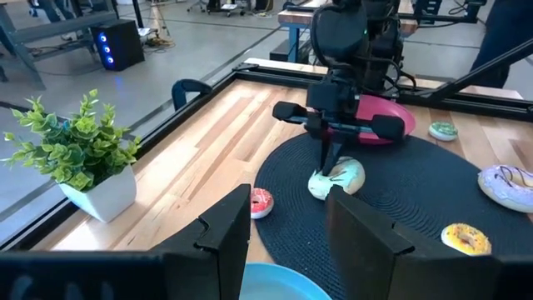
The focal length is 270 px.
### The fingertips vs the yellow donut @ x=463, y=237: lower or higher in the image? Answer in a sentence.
In the image, the fingertips appear higher than the yellow donut @ x=463, y=237.

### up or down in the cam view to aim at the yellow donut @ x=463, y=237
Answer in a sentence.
To point straight at the yellow donut @ x=463, y=237, the robot's hand shifts in its camera picture down.

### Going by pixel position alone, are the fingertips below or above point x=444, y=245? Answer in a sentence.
The fingertips appear above point x=444, y=245 in the image.

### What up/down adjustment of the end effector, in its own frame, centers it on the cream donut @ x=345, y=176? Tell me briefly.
Shift 4.5 inches down.

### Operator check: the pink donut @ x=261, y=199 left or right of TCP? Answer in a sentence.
In this image, the pink donut @ x=261, y=199 sits on the gripper's left.

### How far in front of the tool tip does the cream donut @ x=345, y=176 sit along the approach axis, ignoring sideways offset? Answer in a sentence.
Measured along the approach axis, the fingertips are short of the cream donut @ x=345, y=176 by 10.5 inches.

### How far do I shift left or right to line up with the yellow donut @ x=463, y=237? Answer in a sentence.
Laterally, the yellow donut @ x=463, y=237 lies away from the gripper tips by 9.0 inches to the right.

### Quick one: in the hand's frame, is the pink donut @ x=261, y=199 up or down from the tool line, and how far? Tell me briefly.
Move the gripper 5.5 inches down.

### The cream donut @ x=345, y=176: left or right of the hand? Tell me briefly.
The cream donut @ x=345, y=176 lies to the gripper's right.

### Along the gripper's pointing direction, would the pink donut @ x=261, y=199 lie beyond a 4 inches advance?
yes

